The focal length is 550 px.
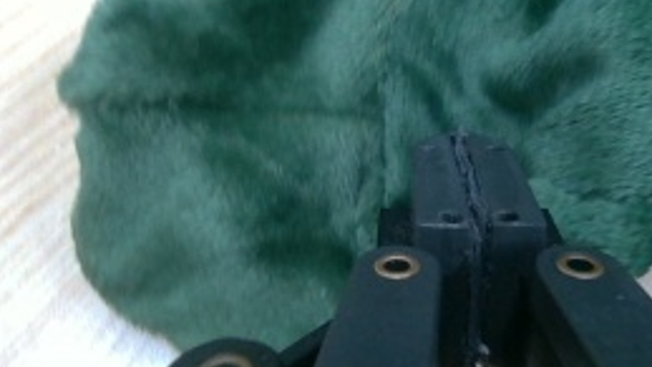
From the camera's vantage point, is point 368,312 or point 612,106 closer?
point 368,312

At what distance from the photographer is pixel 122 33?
0.333 feet

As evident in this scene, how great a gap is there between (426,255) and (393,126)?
42mm

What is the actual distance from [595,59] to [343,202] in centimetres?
6.7

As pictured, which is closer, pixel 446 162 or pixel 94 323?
pixel 446 162

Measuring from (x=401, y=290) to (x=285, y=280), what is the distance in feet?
0.14

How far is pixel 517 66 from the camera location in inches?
4.73

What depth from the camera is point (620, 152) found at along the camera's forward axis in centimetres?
11.5

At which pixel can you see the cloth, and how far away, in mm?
(283, 74), 125 mm

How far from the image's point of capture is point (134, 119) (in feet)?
0.34

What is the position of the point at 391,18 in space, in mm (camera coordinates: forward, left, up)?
(136, -17, 42)

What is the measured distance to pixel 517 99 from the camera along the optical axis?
118mm

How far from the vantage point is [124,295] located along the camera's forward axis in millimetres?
111

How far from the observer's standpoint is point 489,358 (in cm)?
7.9

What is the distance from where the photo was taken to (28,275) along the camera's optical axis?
0.15 m

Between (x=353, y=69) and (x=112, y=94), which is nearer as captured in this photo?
(x=112, y=94)

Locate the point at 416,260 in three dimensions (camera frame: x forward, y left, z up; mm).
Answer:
(70, -12, -10)
